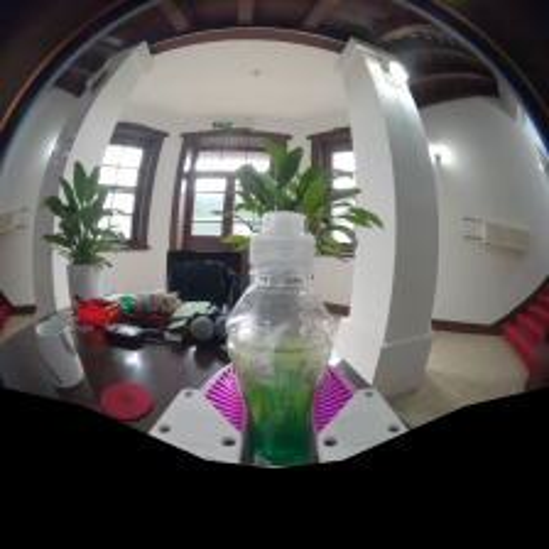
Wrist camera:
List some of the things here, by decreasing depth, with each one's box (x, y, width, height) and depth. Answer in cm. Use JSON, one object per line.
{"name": "black office chair", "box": [167, 260, 68, 46], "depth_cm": 99.6}
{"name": "red round coaster", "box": [100, 382, 52, 37], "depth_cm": 19.9}

